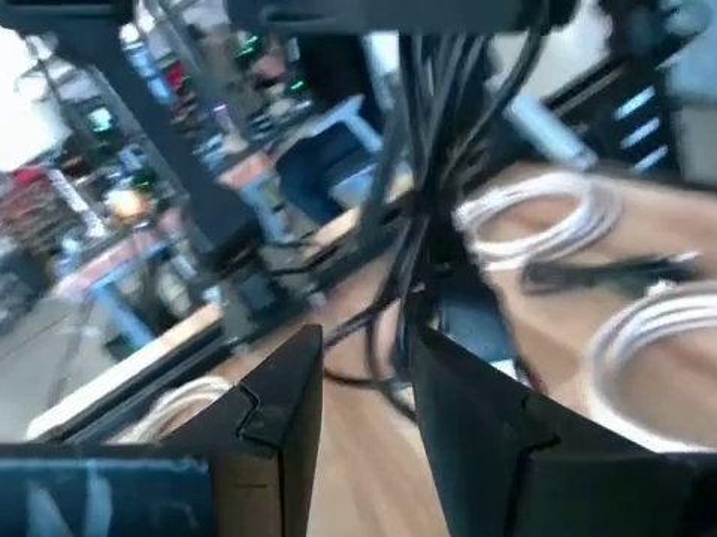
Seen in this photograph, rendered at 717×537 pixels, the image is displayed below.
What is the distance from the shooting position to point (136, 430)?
52.1cm

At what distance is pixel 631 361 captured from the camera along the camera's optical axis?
1.089 ft

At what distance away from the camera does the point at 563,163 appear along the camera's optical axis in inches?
22.71

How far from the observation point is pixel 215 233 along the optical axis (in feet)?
1.690

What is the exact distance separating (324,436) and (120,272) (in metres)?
1.413

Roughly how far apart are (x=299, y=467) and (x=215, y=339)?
0.565m

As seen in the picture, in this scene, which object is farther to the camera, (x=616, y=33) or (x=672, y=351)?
(x=616, y=33)

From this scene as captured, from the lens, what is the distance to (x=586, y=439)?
6.2 centimetres

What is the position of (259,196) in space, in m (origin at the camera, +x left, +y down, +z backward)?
(0.354, -0.256, -1.692)

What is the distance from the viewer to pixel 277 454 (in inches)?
2.35

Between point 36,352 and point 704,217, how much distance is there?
4.725m

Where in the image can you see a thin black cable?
(398,319)

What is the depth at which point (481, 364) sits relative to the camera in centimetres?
8.7

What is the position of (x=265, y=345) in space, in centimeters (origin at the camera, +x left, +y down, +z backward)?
(11.4, 9.3, -57.6)

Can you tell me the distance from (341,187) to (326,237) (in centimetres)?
151.5

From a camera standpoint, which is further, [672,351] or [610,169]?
[610,169]

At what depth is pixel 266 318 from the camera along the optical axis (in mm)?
577

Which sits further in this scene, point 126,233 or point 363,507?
point 126,233
